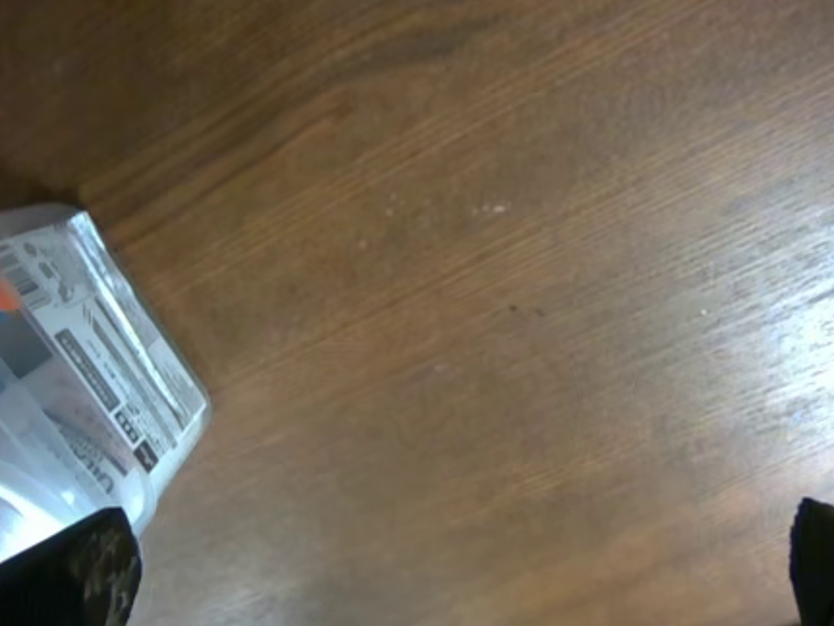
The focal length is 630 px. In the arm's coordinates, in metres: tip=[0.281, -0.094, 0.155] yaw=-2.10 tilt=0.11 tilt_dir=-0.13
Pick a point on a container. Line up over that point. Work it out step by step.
Container: pixel (70, 445)
Going straight down, the gripper lands at: (460, 267)
Offset right in the image ≈ -0.113 m
Offset up in the image ≈ -0.034 m
Image right, in the arm's axes = (cos(yaw), sin(yaw)) = (cos(-2.10), sin(-2.10)) = (-0.505, -0.863)
Image up, in the arm's axes = (-sin(yaw), cos(yaw)) = (0.863, -0.505)
Move = offset right · image right + offset up · image up = -0.113 · (-0.505, -0.863) + (-0.034) · (0.863, -0.505) = (0.028, 0.115) m
Goal = tip + move = (0.281, -0.094) + (0.028, 0.115) = (0.309, 0.021) m
Length of the move = √(0.028² + 0.115²) = 0.118 m
Lined up before the move (within 0.02 m)? 0.118 ≥ 0.02, so no
